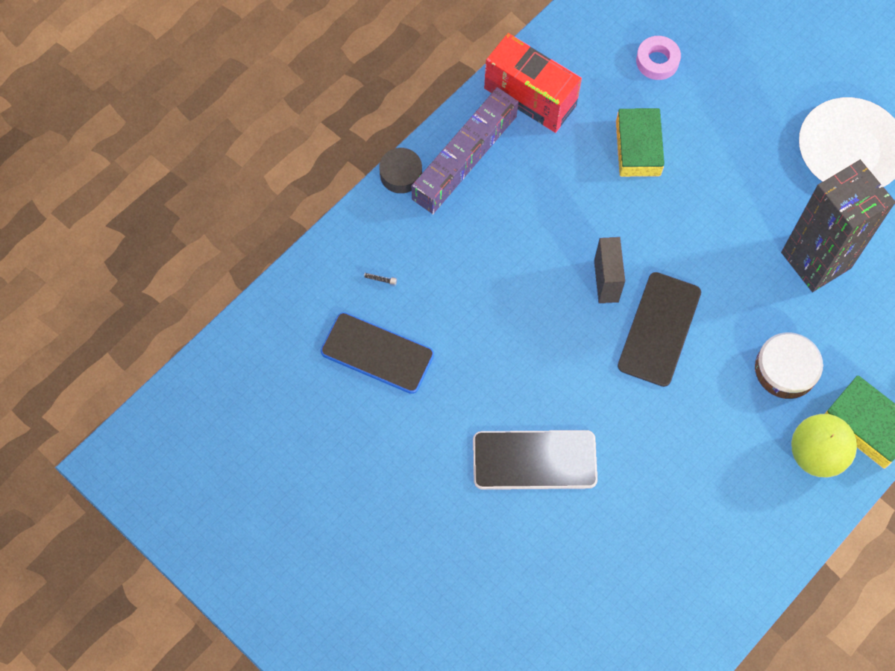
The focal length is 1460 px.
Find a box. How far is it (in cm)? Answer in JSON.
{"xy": [532, 82], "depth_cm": 203.5}
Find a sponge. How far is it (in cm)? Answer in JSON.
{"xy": [868, 420], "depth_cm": 190.7}
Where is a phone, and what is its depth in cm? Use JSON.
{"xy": [659, 329], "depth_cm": 198.1}
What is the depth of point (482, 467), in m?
1.91
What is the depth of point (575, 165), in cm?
207.8
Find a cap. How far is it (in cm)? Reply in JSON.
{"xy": [400, 169], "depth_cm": 204.6}
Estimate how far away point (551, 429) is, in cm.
193.8
